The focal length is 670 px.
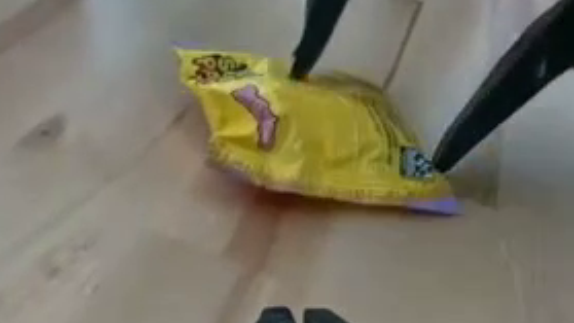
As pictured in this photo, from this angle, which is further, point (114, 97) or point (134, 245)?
point (114, 97)

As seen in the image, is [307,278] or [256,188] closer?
[307,278]

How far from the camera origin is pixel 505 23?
13.42 inches

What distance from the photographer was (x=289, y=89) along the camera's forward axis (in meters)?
0.193

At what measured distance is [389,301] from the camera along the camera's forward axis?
0.163 metres

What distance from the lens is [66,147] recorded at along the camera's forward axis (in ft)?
0.594

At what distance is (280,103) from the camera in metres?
0.186

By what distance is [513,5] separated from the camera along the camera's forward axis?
1.201 ft

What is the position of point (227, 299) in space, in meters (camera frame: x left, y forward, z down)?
(0.014, 0.151, 0.032)

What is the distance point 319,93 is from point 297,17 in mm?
100

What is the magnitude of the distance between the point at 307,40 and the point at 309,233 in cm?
6.3

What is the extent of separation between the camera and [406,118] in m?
0.240

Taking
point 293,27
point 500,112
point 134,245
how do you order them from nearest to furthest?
point 134,245 → point 500,112 → point 293,27

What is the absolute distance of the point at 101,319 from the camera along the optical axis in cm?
13.7

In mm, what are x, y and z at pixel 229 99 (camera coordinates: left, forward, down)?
(16, 186, -17)

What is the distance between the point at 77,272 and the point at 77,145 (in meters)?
0.049

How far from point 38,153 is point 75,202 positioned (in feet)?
0.072

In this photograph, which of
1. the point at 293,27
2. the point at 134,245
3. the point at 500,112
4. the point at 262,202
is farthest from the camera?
the point at 293,27

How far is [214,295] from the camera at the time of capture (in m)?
0.150

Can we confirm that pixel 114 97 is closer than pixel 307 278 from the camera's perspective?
No

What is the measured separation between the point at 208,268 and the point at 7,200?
0.052m

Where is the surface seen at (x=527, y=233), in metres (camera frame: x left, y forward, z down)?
(-0.071, 0.200, 0.022)

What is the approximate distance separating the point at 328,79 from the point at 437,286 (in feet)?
0.291
